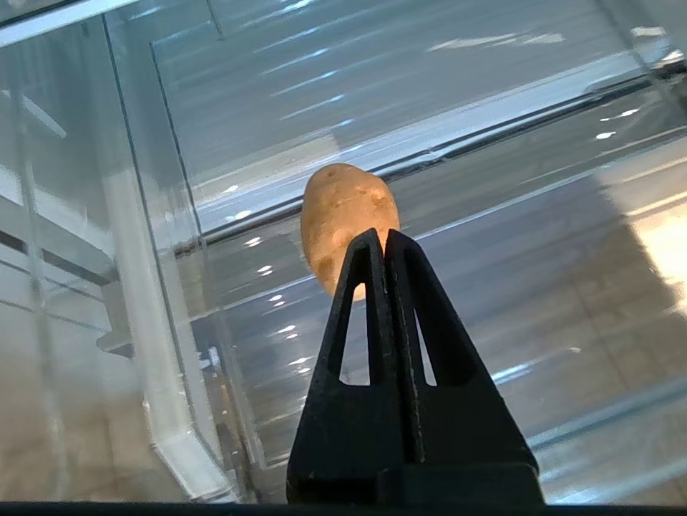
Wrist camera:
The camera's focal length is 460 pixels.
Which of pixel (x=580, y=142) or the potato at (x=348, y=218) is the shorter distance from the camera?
The potato at (x=348, y=218).
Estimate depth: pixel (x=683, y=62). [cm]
39.2 cm.
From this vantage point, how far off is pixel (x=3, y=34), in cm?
21.5 cm.
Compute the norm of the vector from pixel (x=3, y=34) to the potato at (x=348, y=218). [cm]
19.0 cm.
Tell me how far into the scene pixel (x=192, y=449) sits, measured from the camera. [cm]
25.3 cm.
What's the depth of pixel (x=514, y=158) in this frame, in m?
0.411 m.
